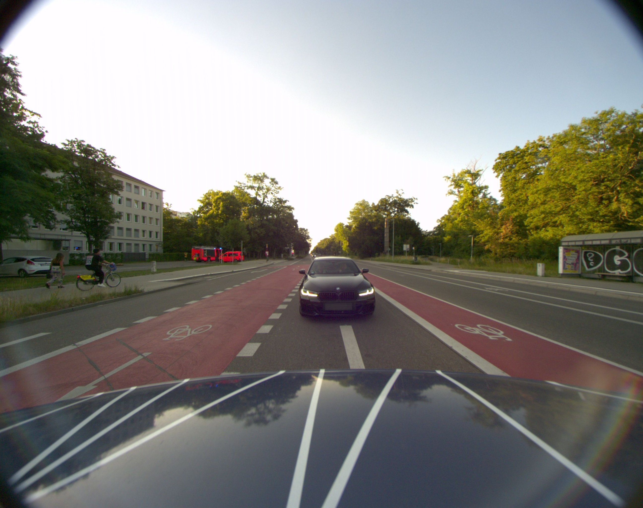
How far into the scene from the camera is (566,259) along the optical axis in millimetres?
15736

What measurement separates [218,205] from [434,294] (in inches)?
2401

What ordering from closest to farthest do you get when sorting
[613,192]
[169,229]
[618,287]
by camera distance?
[618,287], [613,192], [169,229]

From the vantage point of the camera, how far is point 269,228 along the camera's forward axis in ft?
176

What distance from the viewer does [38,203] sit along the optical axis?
46.1 feet

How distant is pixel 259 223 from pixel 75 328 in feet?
155

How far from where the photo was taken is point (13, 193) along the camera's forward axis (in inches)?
572

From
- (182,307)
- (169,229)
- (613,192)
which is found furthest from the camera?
(169,229)

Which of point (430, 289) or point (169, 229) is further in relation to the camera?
point (169, 229)

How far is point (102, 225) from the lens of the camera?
3088 centimetres

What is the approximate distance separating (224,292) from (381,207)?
63.8 meters

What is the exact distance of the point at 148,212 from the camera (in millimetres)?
52942

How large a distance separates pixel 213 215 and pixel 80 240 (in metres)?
24.2

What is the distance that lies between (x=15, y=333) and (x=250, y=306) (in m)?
5.28

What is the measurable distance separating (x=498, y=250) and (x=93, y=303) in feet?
126

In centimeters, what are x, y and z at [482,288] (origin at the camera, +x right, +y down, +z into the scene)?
(821, 163, 1163)

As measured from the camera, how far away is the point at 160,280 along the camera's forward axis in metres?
14.2

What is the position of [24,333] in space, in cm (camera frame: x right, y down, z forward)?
(-691, 179, 523)

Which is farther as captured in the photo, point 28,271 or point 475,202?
point 475,202

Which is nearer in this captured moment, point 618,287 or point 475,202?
point 618,287

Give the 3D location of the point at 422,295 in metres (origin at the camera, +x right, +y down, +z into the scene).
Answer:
(4.09, 1.58, 9.26)

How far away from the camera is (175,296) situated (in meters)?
9.65

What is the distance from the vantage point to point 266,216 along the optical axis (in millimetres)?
52400
